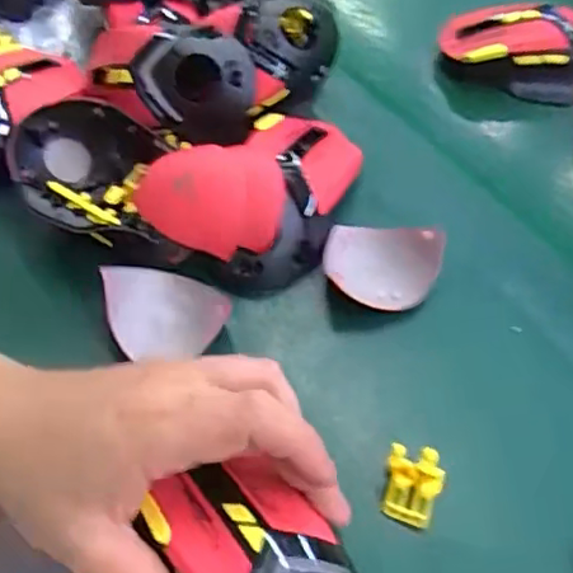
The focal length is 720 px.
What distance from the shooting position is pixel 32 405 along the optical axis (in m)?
0.295

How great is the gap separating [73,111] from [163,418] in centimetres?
21.4

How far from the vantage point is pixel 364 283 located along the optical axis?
0.387m

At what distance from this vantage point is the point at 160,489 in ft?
1.012

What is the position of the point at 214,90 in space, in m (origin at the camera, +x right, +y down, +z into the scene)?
(-0.041, -0.109, 0.401)

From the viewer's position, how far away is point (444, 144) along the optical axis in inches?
18.49

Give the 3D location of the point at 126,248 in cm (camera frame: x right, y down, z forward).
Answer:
(-8.9, -2.1, 39.9)

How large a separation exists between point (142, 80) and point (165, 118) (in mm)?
24

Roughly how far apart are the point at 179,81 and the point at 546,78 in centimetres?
25.1

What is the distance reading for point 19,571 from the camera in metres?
0.438

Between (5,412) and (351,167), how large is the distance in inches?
8.94

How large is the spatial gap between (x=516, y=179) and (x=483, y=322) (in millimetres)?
110

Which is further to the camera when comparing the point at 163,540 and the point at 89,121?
the point at 89,121

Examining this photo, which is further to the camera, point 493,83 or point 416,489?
point 493,83

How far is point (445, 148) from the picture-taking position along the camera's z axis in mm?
468

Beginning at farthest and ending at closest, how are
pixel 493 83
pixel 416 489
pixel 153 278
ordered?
pixel 493 83 → pixel 153 278 → pixel 416 489

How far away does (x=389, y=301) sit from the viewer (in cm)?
38.2

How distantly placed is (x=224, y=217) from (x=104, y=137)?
95 millimetres

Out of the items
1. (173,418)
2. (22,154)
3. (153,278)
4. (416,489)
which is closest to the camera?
(173,418)

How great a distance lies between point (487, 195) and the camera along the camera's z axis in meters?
0.445

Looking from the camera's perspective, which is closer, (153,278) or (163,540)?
(163,540)

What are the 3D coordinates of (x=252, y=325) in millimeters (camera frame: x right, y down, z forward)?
(-19, 21, 387)

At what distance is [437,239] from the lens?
0.375 metres
